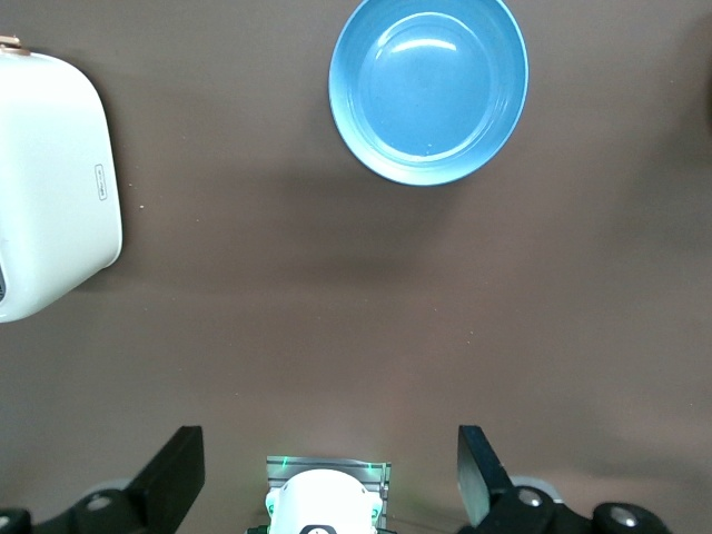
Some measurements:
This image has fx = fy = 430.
[request] Need to know: does aligning with the blue plate at (428, 77) require a leftward move of the jaws? Reply YES or NO.
[reply] NO
[request] Need to know: does aligning with the white toaster at (60, 216) require a leftward move of the jaws? Reply YES or NO.
[reply] YES
[request] What is the forward (approach-axis) distance from the jaw tips to the white toaster at (60, 216)? Roughly is fine.
[reply] 0.24 m ahead.
[request] I'd like the distance from the camera to the blue plate at (428, 77). Roughly is fine.
[reply] That's 0.44 m.
[request] how far is the white toaster at (60, 216) off the gripper line vertically in the hand cam
Roughly is fine.
[reply] A correction of 0.09 m up.
